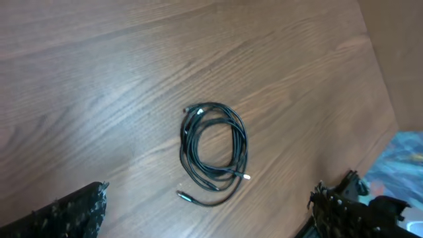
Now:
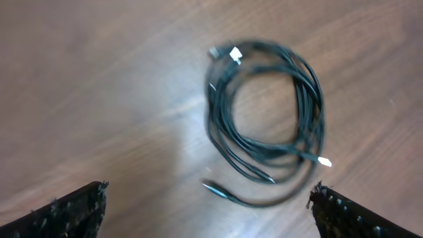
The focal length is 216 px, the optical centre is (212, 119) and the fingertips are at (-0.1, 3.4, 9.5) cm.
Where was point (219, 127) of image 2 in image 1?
[189, 157]
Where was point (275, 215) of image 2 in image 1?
[219, 210]
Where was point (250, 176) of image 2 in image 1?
[205, 187]
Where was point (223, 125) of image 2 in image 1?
[191, 156]
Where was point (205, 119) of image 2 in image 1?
[180, 153]
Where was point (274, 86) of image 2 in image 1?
[221, 131]
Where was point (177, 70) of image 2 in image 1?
[163, 120]
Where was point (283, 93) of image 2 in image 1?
[226, 135]
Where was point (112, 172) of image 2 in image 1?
[118, 189]
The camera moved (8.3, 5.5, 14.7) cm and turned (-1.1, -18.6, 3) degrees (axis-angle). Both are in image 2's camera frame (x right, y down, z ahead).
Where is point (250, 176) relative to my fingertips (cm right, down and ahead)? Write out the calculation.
In image 1: (205, 187)
Lens distortion: small
With the camera's turn undone = (205, 187) rotated by (1.1, 18.6, -3) degrees = (280, 184)
Parallax in x = 280 - 250 = 30 px
Pixels from centre = 280 - 212 = 68 px
Depth = (focal length × move right - pixels from centre × move ahead) / parallax = (216 × 8.3 - 68 × 14.7) / 30 = (1792.8 - 999.6) / 30 = 793.2 / 30 = 26.4 cm
Right of the camera = (x - centre x) × depth / focal length = (250 - 212) × 26.4 / 216 = 4.6 cm
Down from the camera = (y - centre y) × depth / focal length = (176 - 119) × 26.4 / 216 = 7.0 cm
From the fingertips = (right, down, depth) - fingertips = (4.6, 7.0, 26.4) - (-0.1, 3.4, 9.5) = (4.7, 3.6, 16.9) cm
If I closed now, would that point be between the fingertips? no
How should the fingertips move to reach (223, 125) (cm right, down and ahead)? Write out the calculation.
In image 1: (191, 156)
Lens distortion: small
With the camera's turn undone = (191, 156) rotated by (1.1, 18.6, -3) degrees = (264, 152)
Parallax in x = 264 - 223 = 41 px
Pixels from centre = 264 - 212 = 52 px
Depth = (focal length × move right - pixels from centre × move ahead) / parallax = (216 × 8.3 - 52 × 14.7) / 41 = (1792.8 - 764.4) / 41 = 1028.4 / 41 = 25.1 cm
Right of the camera = (x - centre x) × depth / focal length = (223 - 212) × 25.1 / 216 = 1.3 cm
Down from the camera = (y - centre y) × depth / focal length = (125 - 119) × 25.1 / 216 = 0.7 cm
From the fingertips = (right, down, depth) - fingertips = (1.3, 0.7, 25.1) - (-0.1, 3.4, 9.5) = (1.4, -2.7, 15.6) cm
If I closed now, would that point be between the fingertips? no
